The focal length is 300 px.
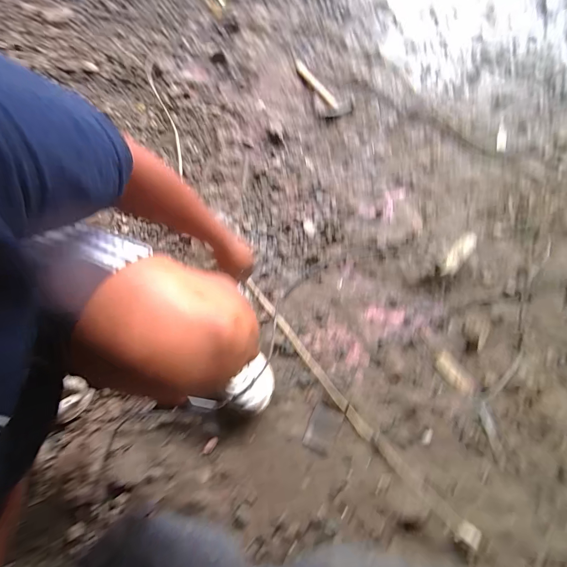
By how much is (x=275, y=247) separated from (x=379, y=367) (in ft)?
1.365

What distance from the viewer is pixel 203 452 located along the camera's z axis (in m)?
0.711

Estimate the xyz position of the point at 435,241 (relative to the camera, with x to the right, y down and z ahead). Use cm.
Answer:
(41.5, -11.4, 82.2)

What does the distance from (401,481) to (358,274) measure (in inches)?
19.49

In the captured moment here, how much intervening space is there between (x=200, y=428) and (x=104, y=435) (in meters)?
0.229

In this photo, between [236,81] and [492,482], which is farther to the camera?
[236,81]

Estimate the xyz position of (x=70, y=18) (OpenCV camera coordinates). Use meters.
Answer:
(-0.719, -0.895, 1.021)

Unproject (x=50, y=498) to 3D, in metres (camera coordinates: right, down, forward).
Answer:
(-0.530, 0.489, 0.686)

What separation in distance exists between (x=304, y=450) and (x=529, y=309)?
670 mm

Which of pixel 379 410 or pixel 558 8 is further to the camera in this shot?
pixel 558 8

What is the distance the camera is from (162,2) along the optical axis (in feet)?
3.386

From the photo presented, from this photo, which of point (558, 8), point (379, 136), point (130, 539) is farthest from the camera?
point (558, 8)

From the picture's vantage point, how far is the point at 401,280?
2.594 feet

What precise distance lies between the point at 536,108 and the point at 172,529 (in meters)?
1.430

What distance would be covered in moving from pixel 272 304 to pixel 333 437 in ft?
1.173

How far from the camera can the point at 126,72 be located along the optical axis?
38.69 inches

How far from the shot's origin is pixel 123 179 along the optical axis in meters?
0.303

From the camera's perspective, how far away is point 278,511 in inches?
26.76

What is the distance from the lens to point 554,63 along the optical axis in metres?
0.999

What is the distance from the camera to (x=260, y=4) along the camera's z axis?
1.030 meters

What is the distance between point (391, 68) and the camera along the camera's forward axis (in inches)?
39.51

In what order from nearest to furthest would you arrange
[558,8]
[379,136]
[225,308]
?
[225,308]
[379,136]
[558,8]

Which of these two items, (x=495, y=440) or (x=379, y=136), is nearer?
(x=495, y=440)
